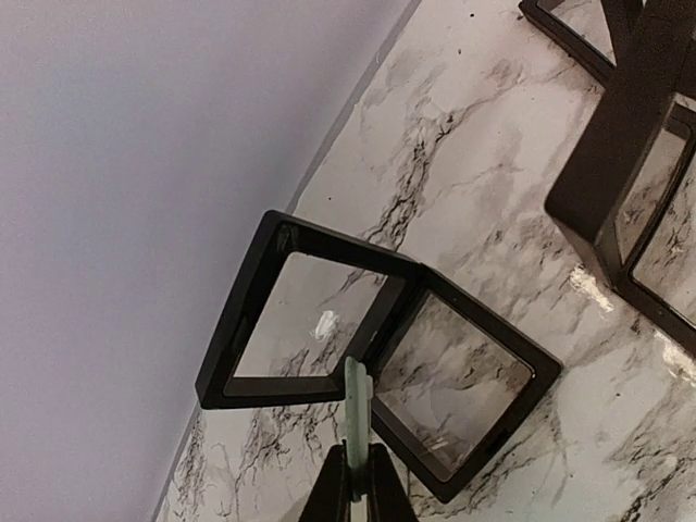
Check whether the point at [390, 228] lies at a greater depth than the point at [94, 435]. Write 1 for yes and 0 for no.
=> 0
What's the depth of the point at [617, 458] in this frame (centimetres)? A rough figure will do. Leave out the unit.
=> 9
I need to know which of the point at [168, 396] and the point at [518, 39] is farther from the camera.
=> point at [168, 396]
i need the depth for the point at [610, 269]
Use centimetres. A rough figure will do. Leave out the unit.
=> 7
